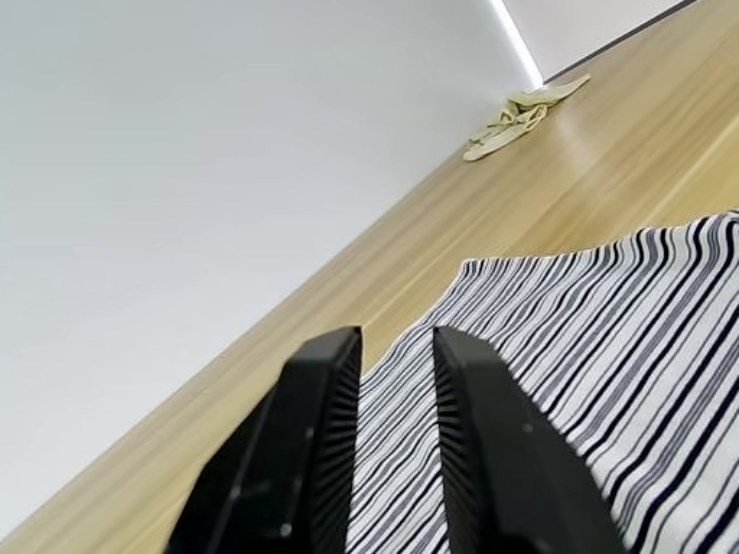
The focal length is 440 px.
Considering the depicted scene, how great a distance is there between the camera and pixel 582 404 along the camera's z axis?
0.713 feet

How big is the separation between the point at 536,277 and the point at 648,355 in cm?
13.6

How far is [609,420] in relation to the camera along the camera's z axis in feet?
0.658

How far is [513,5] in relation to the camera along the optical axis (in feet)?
3.262

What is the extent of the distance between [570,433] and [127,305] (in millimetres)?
718

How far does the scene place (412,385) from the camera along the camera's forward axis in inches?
12.95

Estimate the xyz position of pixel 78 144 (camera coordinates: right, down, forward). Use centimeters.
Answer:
(-44.9, -20.4, 70.2)

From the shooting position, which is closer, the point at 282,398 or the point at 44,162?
the point at 282,398

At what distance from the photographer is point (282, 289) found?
2.708ft

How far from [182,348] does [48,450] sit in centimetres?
23.5

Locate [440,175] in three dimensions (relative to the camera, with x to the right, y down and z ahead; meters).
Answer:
(0.149, -0.211, 0.904)

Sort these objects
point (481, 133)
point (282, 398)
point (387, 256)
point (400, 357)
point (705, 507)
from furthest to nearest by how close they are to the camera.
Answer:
1. point (481, 133)
2. point (387, 256)
3. point (400, 357)
4. point (705, 507)
5. point (282, 398)

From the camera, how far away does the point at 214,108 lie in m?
0.777

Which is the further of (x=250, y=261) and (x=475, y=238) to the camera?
(x=250, y=261)

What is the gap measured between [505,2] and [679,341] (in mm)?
1047

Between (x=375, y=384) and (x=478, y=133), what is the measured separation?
777mm

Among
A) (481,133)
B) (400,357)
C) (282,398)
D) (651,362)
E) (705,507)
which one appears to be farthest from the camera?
(481,133)

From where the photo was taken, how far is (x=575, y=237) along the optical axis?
0.364m

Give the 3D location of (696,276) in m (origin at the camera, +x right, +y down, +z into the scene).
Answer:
(0.179, 0.000, 0.232)

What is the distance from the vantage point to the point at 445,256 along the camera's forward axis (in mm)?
520

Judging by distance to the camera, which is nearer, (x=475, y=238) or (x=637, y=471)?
(x=637, y=471)

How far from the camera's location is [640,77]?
618mm

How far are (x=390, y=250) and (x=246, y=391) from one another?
29.9 cm
